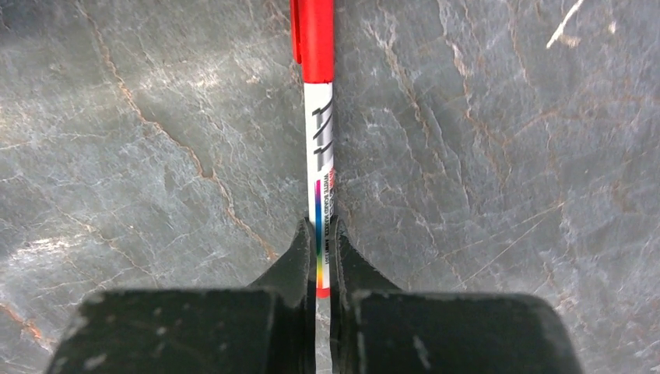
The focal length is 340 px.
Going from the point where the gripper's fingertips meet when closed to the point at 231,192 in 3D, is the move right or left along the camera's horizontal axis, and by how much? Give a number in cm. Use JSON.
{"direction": "left", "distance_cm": 4.0}

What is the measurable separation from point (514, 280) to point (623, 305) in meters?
0.077

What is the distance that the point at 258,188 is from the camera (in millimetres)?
143

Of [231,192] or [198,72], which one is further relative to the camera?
[231,192]

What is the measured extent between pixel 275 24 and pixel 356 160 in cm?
5.9

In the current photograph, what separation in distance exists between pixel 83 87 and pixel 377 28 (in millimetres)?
107

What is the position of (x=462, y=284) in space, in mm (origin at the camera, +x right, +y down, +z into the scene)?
(71, 51, 177)

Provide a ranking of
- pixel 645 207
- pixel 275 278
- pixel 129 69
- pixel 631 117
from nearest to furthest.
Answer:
pixel 275 278
pixel 129 69
pixel 631 117
pixel 645 207

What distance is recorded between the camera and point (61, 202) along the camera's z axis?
0.139m

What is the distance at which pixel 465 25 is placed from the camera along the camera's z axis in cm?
11.9

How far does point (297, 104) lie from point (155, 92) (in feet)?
0.170

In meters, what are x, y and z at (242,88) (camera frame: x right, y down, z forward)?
(-0.032, -0.037, 0.123)

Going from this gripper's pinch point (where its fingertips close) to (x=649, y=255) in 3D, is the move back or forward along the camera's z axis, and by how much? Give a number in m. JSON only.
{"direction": "forward", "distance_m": 0.028}

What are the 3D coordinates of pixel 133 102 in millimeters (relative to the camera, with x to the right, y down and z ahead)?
(-72, -32, 123)

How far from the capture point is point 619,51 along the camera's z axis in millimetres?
127

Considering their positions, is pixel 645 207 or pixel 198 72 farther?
pixel 645 207

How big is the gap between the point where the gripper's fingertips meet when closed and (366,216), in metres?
0.019

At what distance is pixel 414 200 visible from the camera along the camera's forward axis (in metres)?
0.151

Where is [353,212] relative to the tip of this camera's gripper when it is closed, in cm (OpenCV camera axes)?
(1.3, -0.6, 0.2)

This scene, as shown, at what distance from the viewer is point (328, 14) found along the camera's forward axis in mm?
107

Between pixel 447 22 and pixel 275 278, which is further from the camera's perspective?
pixel 447 22

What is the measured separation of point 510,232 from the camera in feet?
0.536

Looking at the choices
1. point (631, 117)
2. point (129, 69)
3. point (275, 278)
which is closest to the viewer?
point (275, 278)

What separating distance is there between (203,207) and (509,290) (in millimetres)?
164

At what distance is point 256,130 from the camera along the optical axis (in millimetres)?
131

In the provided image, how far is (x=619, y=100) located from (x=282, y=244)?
155 mm

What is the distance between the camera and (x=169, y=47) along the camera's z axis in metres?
0.115
